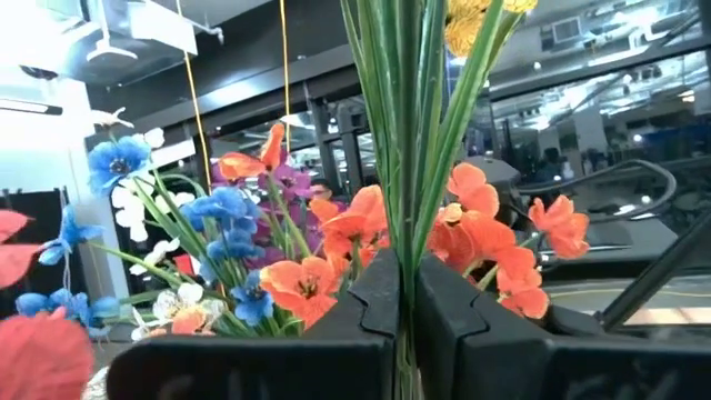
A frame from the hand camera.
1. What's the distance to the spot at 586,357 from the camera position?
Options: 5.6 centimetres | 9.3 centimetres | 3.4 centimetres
3.4 centimetres
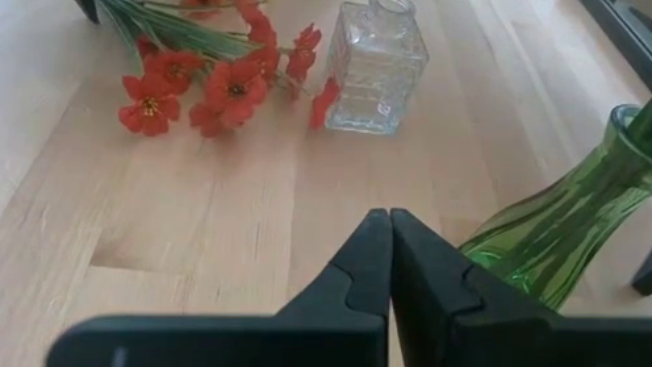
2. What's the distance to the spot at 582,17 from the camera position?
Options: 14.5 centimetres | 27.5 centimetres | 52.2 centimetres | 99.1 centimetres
52.2 centimetres
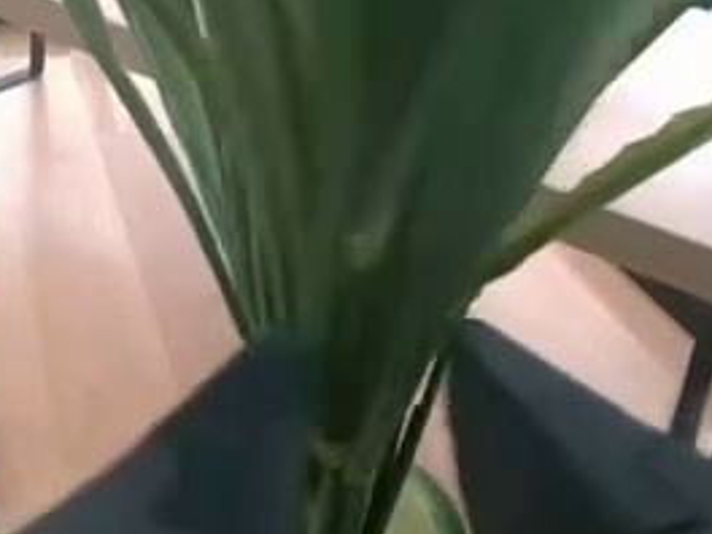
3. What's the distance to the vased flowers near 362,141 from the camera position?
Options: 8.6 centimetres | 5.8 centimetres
8.6 centimetres
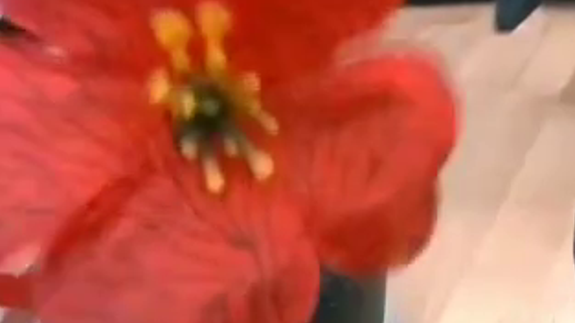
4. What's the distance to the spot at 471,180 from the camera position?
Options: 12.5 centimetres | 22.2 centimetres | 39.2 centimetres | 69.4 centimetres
39.2 centimetres
